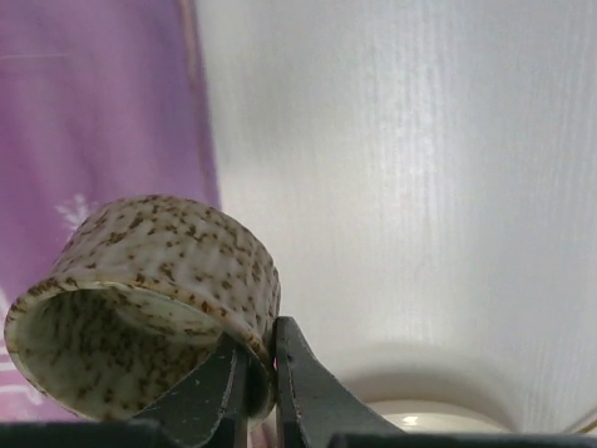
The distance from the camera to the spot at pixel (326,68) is 8.1 inches.
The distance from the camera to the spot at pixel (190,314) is 6.0 inches.
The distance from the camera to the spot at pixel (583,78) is 8.5 inches.
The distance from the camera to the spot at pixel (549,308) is 10.8 inches.
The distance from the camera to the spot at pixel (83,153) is 8.5 inches.
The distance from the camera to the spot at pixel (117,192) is 8.9 inches.
